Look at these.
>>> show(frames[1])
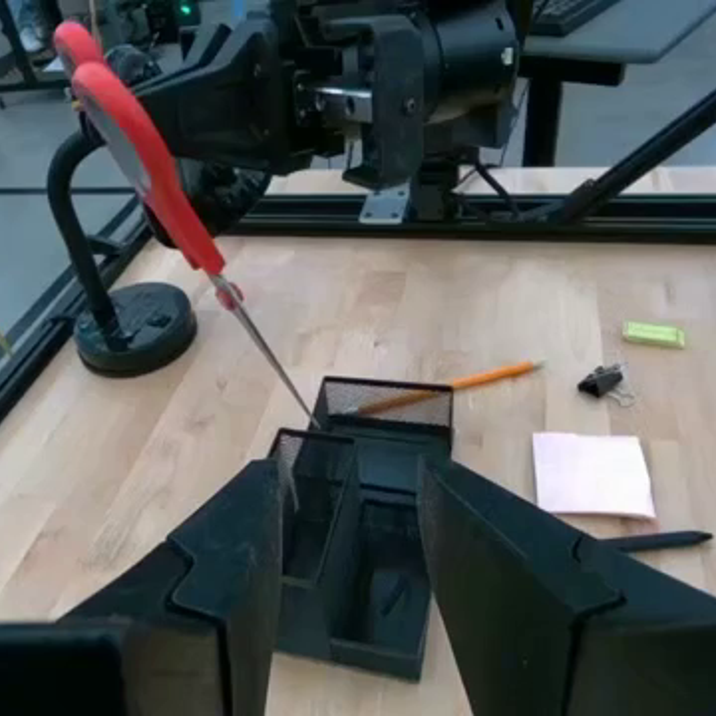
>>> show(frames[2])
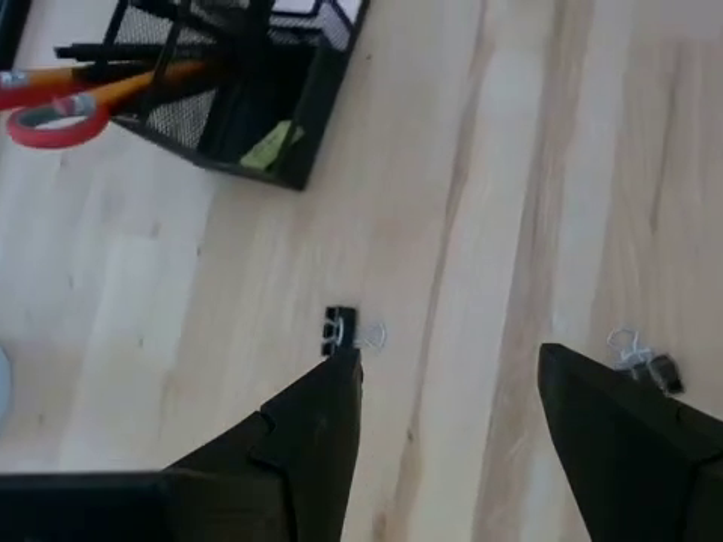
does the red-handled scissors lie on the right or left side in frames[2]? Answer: left
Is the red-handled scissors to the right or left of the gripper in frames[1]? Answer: left
